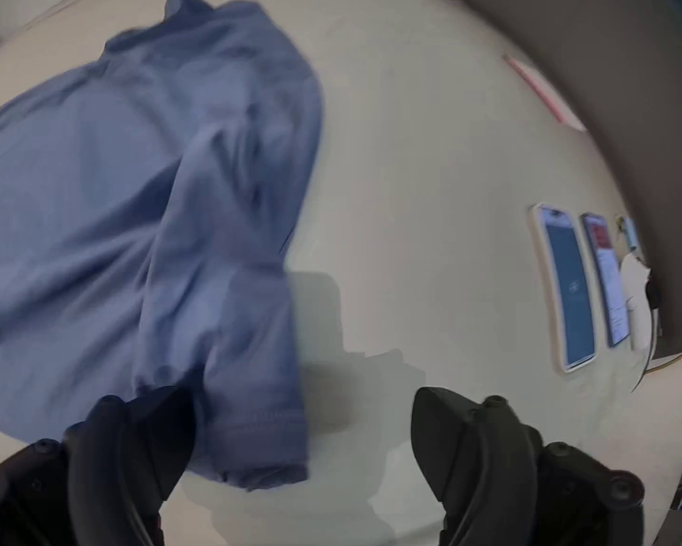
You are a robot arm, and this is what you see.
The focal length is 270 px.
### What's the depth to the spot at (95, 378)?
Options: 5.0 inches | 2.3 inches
5.0 inches

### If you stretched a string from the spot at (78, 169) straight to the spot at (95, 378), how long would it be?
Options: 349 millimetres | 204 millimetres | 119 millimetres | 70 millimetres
204 millimetres

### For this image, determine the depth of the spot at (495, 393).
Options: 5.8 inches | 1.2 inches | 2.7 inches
5.8 inches

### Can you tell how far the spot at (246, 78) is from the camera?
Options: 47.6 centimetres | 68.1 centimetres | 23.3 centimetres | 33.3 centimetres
23.3 centimetres

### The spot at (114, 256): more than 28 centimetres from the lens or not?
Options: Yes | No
No

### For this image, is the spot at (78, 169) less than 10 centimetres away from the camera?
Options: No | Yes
No

